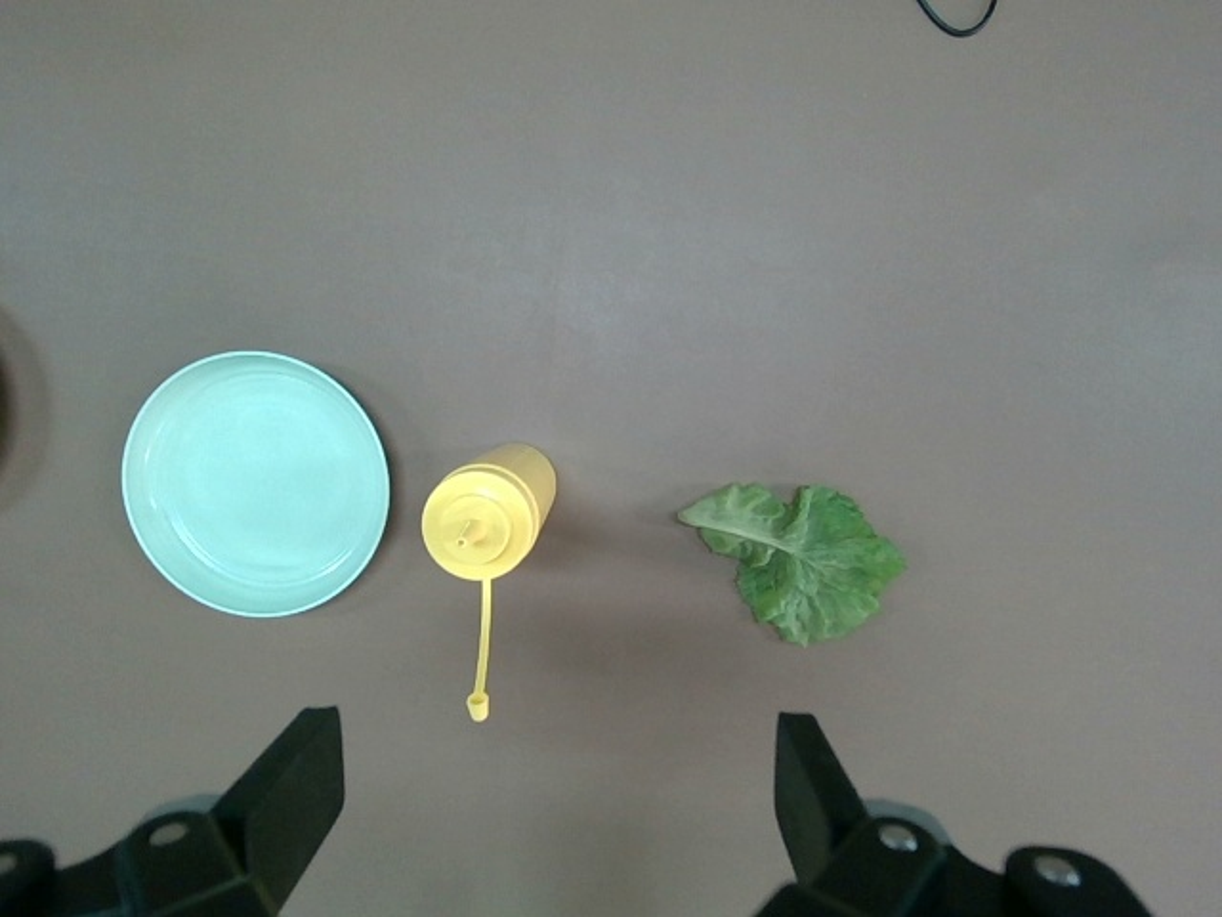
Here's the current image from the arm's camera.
The true width of the green lettuce leaf at (800,556) is 11.2 cm.
Of the mint-green plate at (254,484) and the yellow squeeze bottle at (491,511), the one with the larger depth is the mint-green plate.
